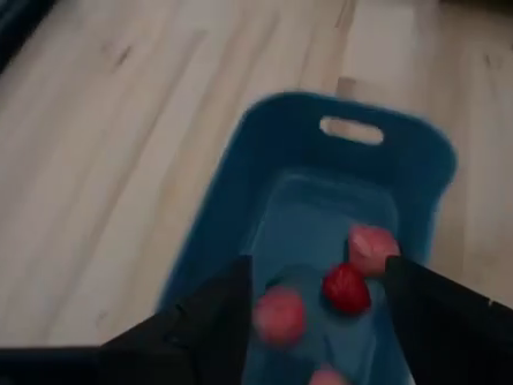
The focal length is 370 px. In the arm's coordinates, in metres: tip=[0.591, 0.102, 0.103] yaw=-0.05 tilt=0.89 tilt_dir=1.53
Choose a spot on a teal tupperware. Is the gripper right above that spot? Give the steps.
Teal tupperware: at (306, 219)
Where the gripper would land: (309, 342)
Error right in the image ≈ 0.000 m
Error up in the image ≈ 0.068 m
Image right, in the arm's axes = (cos(yaw), sin(yaw)) = (cos(-0.05), sin(-0.05)) = (0.999, -0.050)
Image up, in the arm's axes = (-sin(yaw), cos(yaw)) = (0.050, 0.999)
Move = error right * image right + error up * image up = 0.000 * (0.999, -0.050) + 0.068 * (0.050, 0.999) = (0.003, 0.068) m
Target = tip + move = (0.591, 0.102) + (0.003, 0.068) = (0.594, 0.170) m
Length of the move = sqrt(0.003^2 + 0.068^2) = 0.068 m
Lined up (within 0.02 m)? 0.068 >= 0.02, so no
